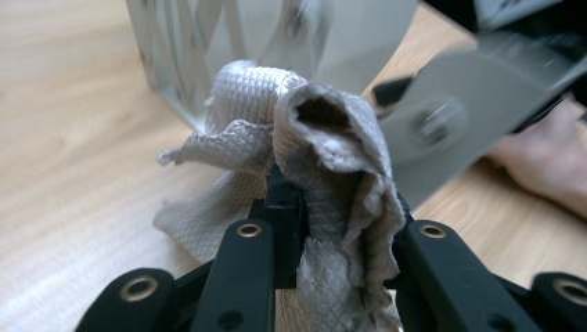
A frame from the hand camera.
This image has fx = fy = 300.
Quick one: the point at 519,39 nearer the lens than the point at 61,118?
yep
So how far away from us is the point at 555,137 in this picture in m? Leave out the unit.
0.244
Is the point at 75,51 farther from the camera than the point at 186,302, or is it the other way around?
point at 75,51
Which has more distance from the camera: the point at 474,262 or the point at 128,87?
point at 128,87
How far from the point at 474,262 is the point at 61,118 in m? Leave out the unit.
0.277
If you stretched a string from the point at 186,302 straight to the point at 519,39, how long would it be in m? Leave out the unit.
0.231
